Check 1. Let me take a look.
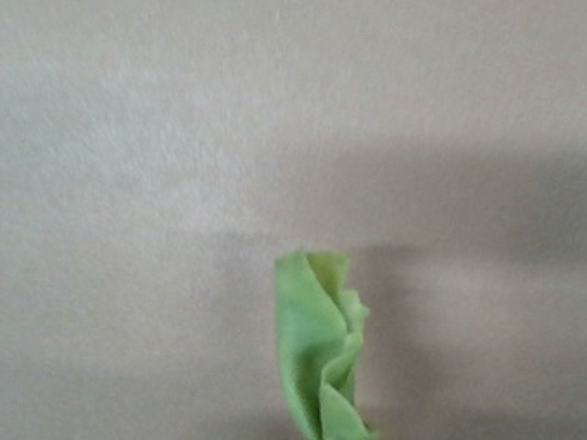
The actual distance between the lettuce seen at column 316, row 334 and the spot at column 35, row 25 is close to 0.118 m.
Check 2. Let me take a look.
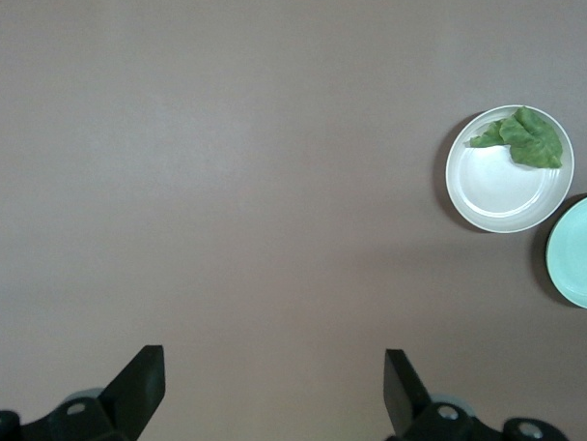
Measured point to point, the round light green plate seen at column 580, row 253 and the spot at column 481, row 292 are 0.170 m apart.
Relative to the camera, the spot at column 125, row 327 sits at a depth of 0.660 m.
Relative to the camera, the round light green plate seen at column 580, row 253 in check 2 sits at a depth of 0.603 m.
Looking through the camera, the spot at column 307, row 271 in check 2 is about 0.634 m away.
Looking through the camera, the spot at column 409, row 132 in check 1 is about 0.182 m away.
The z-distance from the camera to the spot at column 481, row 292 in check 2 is 0.627 m.
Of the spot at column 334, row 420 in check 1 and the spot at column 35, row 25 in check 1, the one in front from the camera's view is the spot at column 334, row 420 in check 1.
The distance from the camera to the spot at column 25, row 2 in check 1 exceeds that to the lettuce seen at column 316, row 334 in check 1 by 0.043 m.
